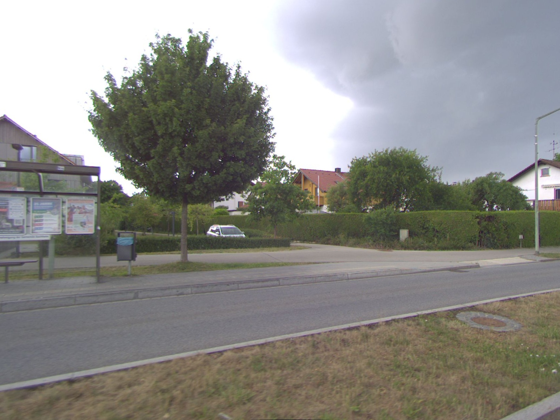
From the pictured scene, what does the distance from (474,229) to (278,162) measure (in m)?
11.4

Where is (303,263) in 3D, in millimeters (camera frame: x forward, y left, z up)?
(10926, -742, -1639)

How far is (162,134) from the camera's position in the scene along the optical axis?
8.74 meters

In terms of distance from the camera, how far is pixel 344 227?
23767 mm

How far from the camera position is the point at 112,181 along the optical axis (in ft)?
253

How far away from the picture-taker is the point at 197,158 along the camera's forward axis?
9177mm

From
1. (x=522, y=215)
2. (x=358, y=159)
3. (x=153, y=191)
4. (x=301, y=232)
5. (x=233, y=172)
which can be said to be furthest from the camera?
(x=301, y=232)

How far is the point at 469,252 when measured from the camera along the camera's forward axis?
1501 cm

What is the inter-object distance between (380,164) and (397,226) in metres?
4.14

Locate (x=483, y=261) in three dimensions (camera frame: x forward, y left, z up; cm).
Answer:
(1268, -765, -188)

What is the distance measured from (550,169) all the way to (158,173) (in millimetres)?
44254

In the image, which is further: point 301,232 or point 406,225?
point 301,232

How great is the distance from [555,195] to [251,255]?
43.6 meters

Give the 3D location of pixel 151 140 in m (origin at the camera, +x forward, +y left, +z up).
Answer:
(9.49, 3.48, 1.82)

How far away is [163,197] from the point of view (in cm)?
1120

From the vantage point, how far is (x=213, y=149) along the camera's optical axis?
9.19 m

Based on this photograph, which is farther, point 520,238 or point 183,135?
point 520,238

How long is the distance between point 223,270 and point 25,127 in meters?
30.1

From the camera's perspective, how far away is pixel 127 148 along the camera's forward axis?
9.32 m

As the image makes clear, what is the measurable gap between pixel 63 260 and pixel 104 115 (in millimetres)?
5834

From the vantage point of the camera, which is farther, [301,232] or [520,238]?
[301,232]

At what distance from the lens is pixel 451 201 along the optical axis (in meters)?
23.2

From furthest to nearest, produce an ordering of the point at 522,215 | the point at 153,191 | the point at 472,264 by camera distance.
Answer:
the point at 522,215 > the point at 472,264 > the point at 153,191
